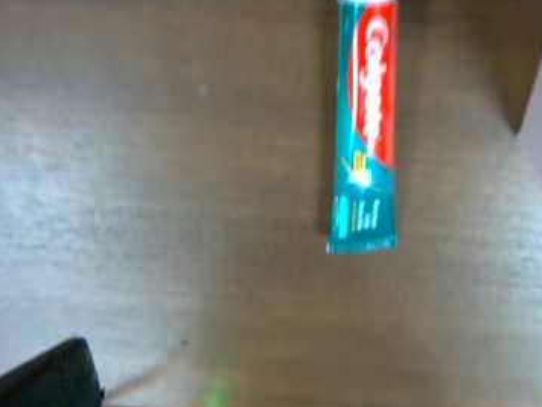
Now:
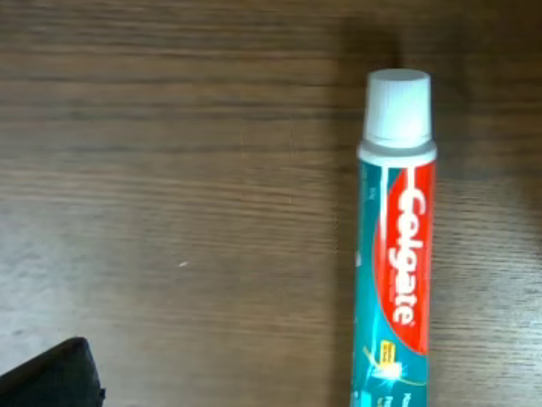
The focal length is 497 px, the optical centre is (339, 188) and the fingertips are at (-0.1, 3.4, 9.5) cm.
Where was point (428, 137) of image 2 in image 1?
out of view
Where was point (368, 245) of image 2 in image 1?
[343, 71]
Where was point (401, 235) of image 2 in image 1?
[369, 61]
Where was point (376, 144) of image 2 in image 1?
out of view
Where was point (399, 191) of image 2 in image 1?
[367, 22]
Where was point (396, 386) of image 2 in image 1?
[367, 192]
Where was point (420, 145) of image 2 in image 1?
out of view
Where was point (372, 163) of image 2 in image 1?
out of view
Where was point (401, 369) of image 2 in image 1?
[371, 177]
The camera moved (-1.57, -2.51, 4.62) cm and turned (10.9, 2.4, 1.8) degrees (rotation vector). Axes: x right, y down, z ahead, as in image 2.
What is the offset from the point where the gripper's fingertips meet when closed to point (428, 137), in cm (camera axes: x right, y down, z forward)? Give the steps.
In image 1: out of view, so can't triangulate
Depth by eye ~ 13.7 cm
Right of the camera = (x - centre x) * depth / focal length = (428 - 339) * 13.7 / 497 = 2.5 cm
Down from the camera = (y - centre y) * depth / focal length = (137 - 188) * 13.7 / 497 = -1.4 cm
From the fingertips = (right, down, depth) - fingertips = (2.5, -1.4, 13.7) - (-0.1, 3.4, 9.5) = (2.6, -4.8, 4.2) cm
Would closing now pinch that exact spot? no
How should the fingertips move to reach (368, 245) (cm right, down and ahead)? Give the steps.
In image 1: (343, 71)
Lens distortion: small
Without the rotation = (343, 71) rotated by (-10.9, -2.4, -1.8) degrees = (320, 168)
Parallax in y = 168 - 245 = -77 px
Pixels from centre = 168 - 188 = -20 px
Depth = (focal length * move down - pixels from centre * move ahead) / parallax = (497 * (-2.51) - (-20) * 4.62) / (-77) = (-1247.47 - (-92.4)) / (-77) = -1155.07 / (-77) = 15.0 cm
Right of the camera = (x - centre x) * depth / focal length = (368 - 339) * 15.0 / 497 = 0.9 cm
Down from the camera = (y - centre y) * depth / focal length = (245 - 188) * 15.0 / 497 = 1.7 cm
From the fingertips = (right, down, depth) - fingertips = (0.9, 1.7, 15.0) - (-0.1, 3.4, 9.5) = (1.0, -1.7, 5.5) cm
Would closing now pinch that exact spot? no
